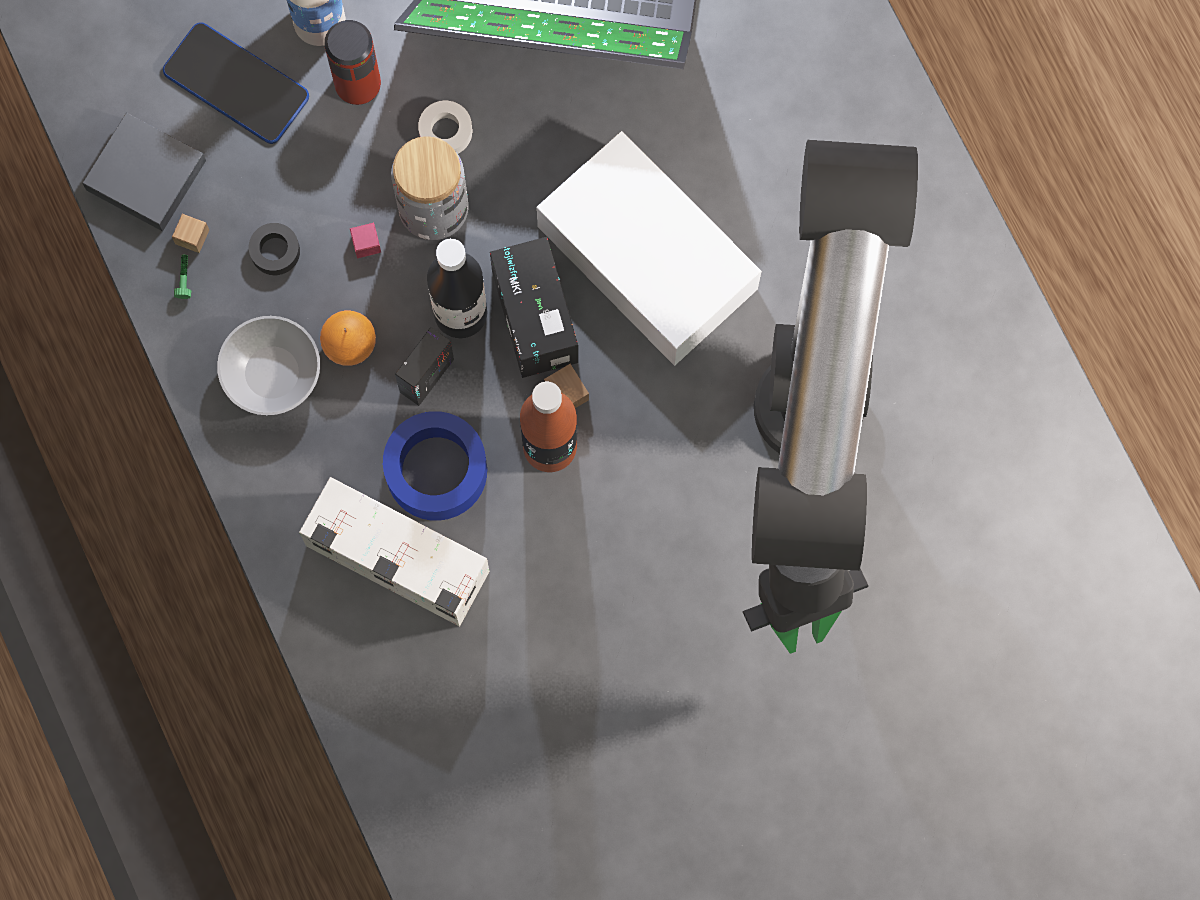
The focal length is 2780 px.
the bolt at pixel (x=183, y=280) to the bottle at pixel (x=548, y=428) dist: 1.6ft
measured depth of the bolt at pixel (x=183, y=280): 10.2ft
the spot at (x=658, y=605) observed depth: 10.0ft
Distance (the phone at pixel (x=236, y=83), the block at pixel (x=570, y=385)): 1.7ft
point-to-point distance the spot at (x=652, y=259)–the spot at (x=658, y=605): 1.2ft
